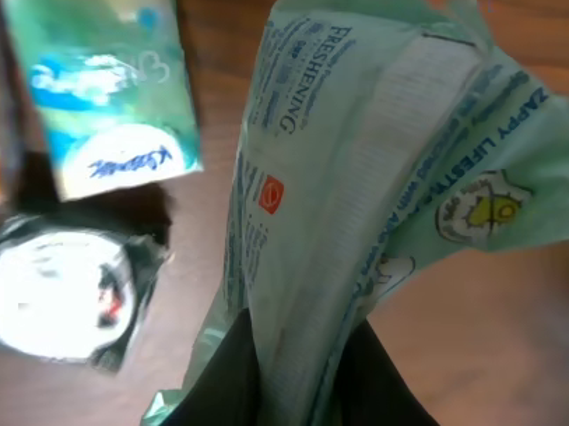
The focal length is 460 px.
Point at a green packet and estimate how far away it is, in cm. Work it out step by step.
Pixel: (92, 21)
Endpoints: (30, 90), (184, 56)
Size in pixels = sqrt((184 - 30)^2 + (90 - 56)^2) = 158 px
Real size: about 4.9 cm
Depth = focal length * real size / size in pixels = 460 * 4.9 / 158 = 14.3 cm
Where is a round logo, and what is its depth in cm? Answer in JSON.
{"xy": [484, 207], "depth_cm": 8.0}
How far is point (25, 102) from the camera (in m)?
0.17
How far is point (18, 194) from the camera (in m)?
0.18
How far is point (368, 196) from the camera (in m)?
0.07
